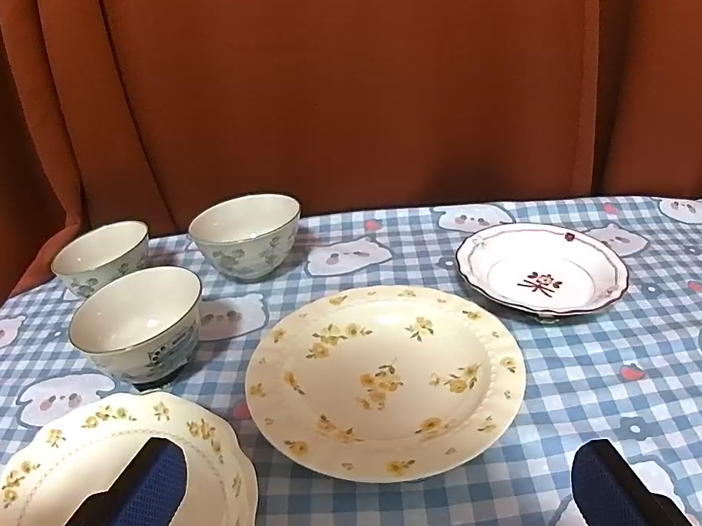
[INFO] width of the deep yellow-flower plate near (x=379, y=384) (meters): 0.205
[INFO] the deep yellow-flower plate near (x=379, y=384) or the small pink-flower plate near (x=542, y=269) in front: deep yellow-flower plate
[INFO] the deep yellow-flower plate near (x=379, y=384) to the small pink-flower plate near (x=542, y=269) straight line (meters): 0.239
